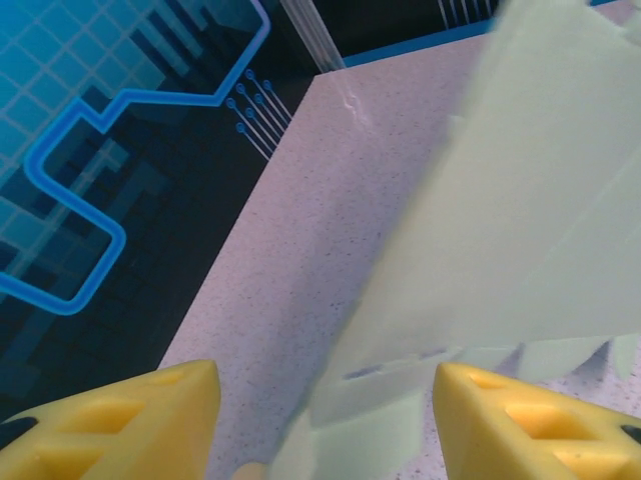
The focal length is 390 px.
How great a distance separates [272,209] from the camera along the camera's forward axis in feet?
2.118

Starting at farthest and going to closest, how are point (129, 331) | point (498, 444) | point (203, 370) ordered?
point (129, 331) → point (203, 370) → point (498, 444)

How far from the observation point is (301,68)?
0.797m

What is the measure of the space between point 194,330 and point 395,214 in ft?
1.103

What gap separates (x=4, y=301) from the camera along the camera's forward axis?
427 mm

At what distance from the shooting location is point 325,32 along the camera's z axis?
78.8 cm

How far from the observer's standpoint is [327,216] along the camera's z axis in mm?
573

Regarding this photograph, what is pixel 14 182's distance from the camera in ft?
1.415

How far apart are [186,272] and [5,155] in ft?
0.888

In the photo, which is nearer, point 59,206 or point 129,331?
point 59,206

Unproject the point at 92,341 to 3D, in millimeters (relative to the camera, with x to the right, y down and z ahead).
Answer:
(-295, 132, 501)

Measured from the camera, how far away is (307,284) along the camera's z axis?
0.518m

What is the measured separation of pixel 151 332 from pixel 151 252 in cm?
11.7

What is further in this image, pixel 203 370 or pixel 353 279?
pixel 353 279

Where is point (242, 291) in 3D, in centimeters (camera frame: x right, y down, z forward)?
(-11.4, 7.7, 57.4)

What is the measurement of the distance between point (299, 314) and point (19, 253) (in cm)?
33.0

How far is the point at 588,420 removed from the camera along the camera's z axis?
0.210 feet
